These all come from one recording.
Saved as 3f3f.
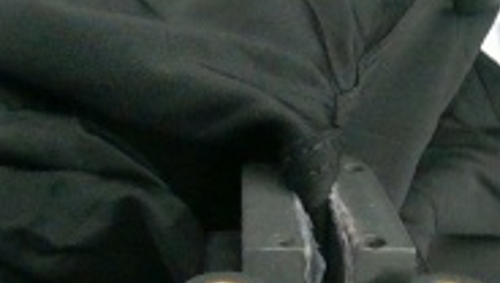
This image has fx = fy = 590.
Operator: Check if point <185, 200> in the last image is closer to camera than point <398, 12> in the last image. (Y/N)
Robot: Y.
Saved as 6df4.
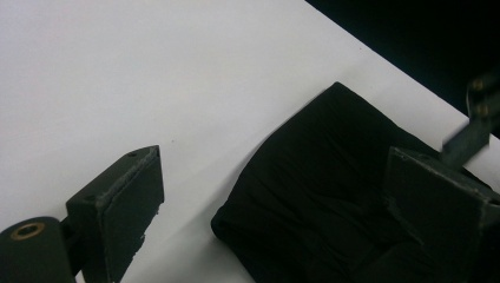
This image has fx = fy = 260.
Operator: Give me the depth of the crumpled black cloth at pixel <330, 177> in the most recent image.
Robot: 19.4cm.
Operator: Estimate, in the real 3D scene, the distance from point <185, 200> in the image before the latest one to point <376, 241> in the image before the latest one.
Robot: 5.4cm.
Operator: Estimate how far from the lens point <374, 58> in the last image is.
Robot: 39.3cm.
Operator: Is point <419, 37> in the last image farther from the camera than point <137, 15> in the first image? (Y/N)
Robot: Y.
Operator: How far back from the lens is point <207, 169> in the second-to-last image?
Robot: 12.6cm.
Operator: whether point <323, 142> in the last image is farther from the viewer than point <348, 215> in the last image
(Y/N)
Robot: Y.
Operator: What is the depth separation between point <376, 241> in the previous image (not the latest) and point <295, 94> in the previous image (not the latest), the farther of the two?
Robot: 4.3cm.
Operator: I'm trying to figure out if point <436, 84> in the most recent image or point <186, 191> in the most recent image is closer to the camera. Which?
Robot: Point <186, 191> in the most recent image.
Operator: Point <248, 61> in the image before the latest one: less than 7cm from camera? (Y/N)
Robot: N.
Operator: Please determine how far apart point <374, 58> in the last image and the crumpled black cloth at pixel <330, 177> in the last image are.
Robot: 28.4cm.
